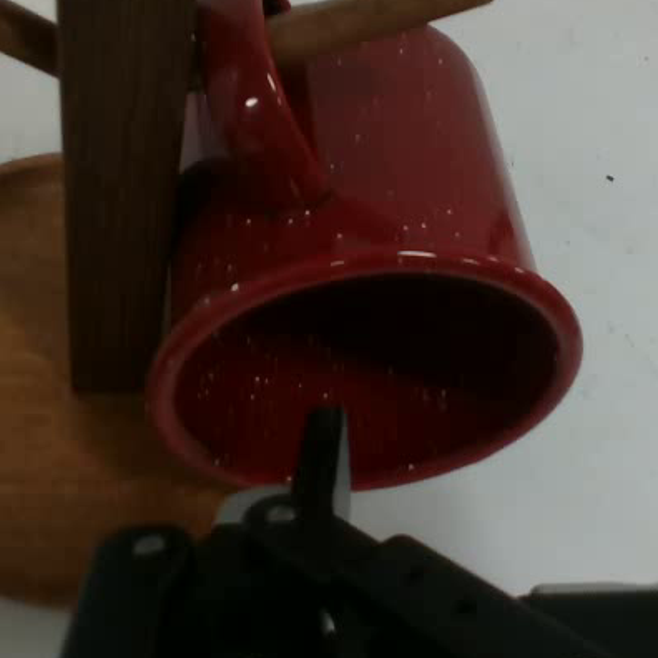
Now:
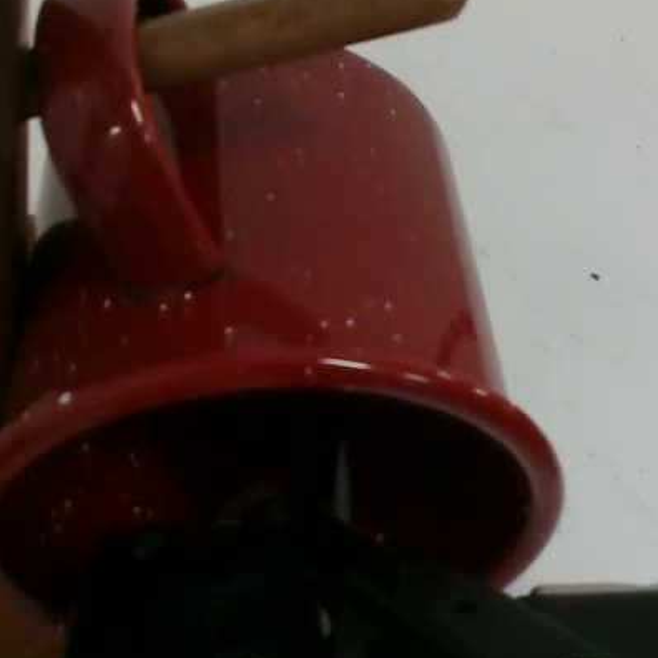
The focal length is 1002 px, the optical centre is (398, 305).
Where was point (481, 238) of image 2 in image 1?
[508, 151]
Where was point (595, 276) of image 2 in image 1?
[610, 178]
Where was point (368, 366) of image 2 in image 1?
[438, 255]
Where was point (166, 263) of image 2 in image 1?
[292, 190]
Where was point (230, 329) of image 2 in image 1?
[340, 235]
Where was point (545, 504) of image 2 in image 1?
[569, 354]
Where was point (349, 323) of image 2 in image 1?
[423, 226]
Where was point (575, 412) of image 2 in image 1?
[595, 296]
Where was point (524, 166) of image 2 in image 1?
[544, 84]
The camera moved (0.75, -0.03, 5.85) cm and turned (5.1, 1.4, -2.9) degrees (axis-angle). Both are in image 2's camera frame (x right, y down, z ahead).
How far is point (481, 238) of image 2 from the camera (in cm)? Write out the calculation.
Match in image 1: (508, 151)
Lens distortion: small
With the camera's turn undone = (508, 151) rotated by (-5.1, -1.4, 2.9) degrees = (488, 247)
Disparity in y = 247 - 238 = 9 px, too small to triangulate
Depth by eye ~ 34.9 cm
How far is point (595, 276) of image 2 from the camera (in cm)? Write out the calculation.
Match in image 1: (610, 178)
Lens distortion: small
With the camera's turn undone = (610, 178) rotated by (-5.1, -1.4, 2.9) degrees = (587, 278)
Disparity in x = 587 - 595 = -8 px, too small to triangulate
Depth by eye ~ 35.5 cm
